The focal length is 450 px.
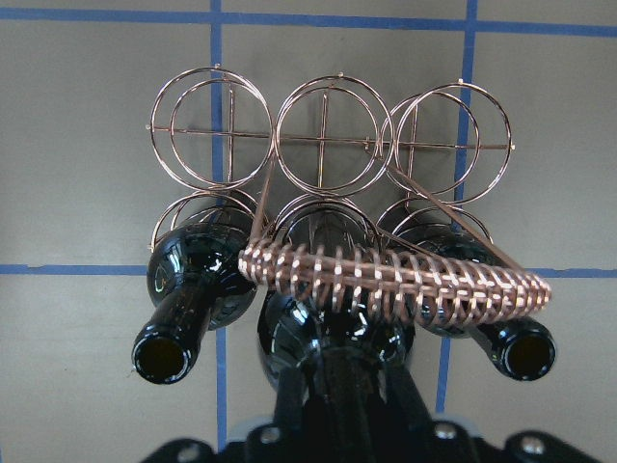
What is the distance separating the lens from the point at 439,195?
43.9cm

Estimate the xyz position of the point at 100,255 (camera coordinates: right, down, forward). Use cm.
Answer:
(-21.1, 2.6, 44.1)

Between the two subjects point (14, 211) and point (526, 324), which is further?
point (14, 211)

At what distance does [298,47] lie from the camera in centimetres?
41.1

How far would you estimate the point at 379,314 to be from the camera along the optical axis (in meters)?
0.127

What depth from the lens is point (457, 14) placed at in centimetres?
41.2

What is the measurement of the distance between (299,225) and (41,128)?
0.905ft

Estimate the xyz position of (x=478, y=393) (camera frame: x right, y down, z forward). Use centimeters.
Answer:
(18.0, 18.0, 48.7)

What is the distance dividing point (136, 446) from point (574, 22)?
24.35 inches

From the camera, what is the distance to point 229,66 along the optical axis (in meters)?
0.411

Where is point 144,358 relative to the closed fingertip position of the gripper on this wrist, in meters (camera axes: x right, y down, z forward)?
(-0.085, -0.004, 0.033)

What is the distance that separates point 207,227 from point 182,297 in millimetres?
74

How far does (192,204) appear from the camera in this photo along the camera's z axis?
0.433m

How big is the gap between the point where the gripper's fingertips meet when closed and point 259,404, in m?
0.351

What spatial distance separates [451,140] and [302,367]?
0.334m

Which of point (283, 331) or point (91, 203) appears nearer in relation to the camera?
point (283, 331)

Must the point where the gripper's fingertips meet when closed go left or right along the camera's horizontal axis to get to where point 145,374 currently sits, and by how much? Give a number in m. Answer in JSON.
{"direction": "left", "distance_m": 0.085}

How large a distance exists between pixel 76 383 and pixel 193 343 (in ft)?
1.148

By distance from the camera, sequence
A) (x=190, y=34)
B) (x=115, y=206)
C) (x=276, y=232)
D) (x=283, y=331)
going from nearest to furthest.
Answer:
(x=283, y=331) < (x=276, y=232) < (x=190, y=34) < (x=115, y=206)

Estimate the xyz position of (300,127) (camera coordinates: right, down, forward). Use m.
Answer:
(-0.013, -0.096, 0.423)

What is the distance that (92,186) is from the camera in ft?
1.403

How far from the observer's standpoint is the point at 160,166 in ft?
1.400

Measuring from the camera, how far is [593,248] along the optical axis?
460mm

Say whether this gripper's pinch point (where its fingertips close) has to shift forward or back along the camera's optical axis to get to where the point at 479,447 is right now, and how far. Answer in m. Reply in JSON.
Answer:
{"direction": "back", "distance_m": 0.050}

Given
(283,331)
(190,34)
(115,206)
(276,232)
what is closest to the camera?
(283,331)

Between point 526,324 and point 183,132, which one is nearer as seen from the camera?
point 526,324

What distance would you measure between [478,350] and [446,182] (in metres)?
0.186
